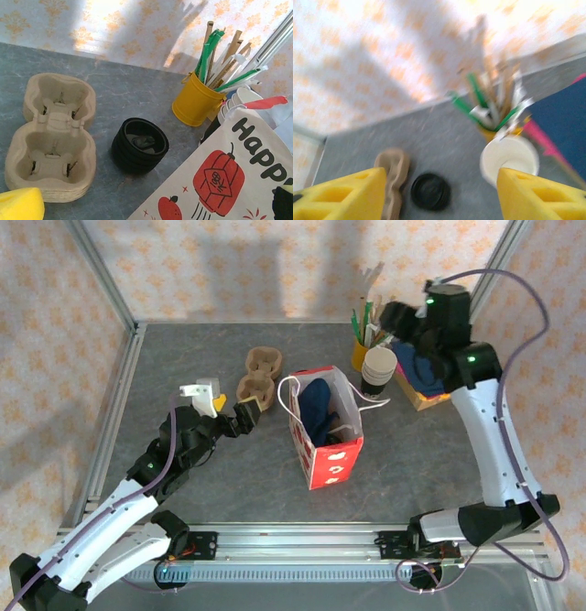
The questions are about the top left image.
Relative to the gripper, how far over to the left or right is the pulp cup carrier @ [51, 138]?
Left: 5.8 inches.
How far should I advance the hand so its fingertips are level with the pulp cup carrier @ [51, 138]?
Approx. 8.3 inches.
